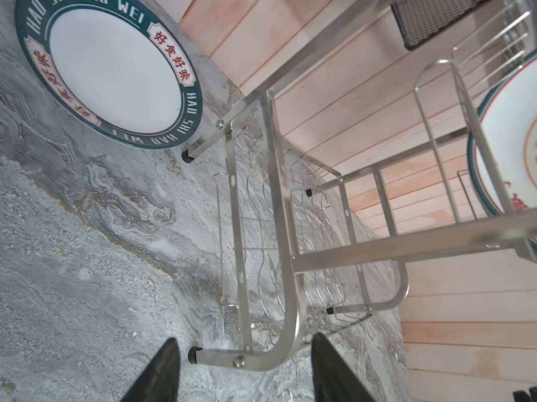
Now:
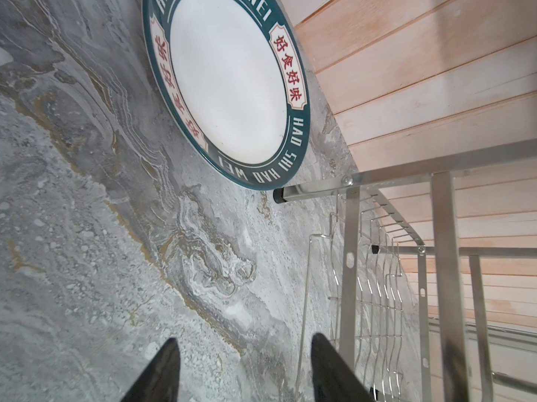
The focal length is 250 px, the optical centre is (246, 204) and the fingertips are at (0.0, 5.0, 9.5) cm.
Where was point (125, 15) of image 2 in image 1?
[10, 42]
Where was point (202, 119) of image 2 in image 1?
[92, 104]
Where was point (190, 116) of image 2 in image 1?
[80, 103]
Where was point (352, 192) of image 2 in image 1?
[228, 132]
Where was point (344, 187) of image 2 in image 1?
[220, 129]
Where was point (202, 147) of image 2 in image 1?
[94, 123]
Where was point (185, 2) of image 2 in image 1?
[59, 22]
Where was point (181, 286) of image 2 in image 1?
[103, 228]
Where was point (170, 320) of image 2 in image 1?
[97, 252]
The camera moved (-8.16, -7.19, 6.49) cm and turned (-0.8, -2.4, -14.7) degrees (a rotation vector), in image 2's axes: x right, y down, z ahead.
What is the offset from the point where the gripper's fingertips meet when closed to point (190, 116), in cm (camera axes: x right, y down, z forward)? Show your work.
Same point in image 1: (80, 103)
Lens distortion: small
Without the rotation = (80, 103) rotated by (0.8, 2.4, 14.7) degrees = (124, 64)
Shift in x = 124 − 190 = -66 px
Pixels from centre = 124 − 246 = -122 px
Depth = (focal length × move right − pixels from centre × move ahead) / shift = (250 × (-8.16) − (-122) × 6.49) / (-66) = (-2040 − (-791.78)) / (-66) = -1248.22 / (-66) = 18.9 cm
Right of the camera ≈ -4.2 cm
Down from the camera ≈ -6.2 cm
From the fingertips = (right, down, depth) − fingertips = (-4.2, -6.2, 18.9) − (0.0, 5.0, 9.5) = (-4.2, -11.2, 9.4) cm
Between the fingers? no
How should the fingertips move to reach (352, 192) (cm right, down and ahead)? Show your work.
Same point in image 1: (228, 132)
Lens distortion: small
Without the rotation = (228, 132) rotated by (0.8, 2.4, 14.7) degrees = (258, 127)
Shift in x = 258 − 352 = -94 px
Pixels from centre = 258 − 246 = 12 px
Depth = (focal length × move right − pixels from centre × move ahead) / shift = (250 × (-8.16) − 12 × 6.49) / (-94) = (-2040 − 77.88) / (-94) = -2117.88 / (-94) = 22.5 cm
Right of the camera = (x − centre x) × depth / focal length = (352 − 246) × 22.5 / 250 = 9.5 cm
Down from the camera = (y − centre y) × depth / focal length = (192 − 204) × 22.5 / 250 = -1.1 cm
From the fingertips = (right, down, depth) − fingertips = (9.5, -1.1, 22.5) − (0.0, 5.0, 9.5) = (9.5, -6.1, 13.0) cm
Between the fingers? no
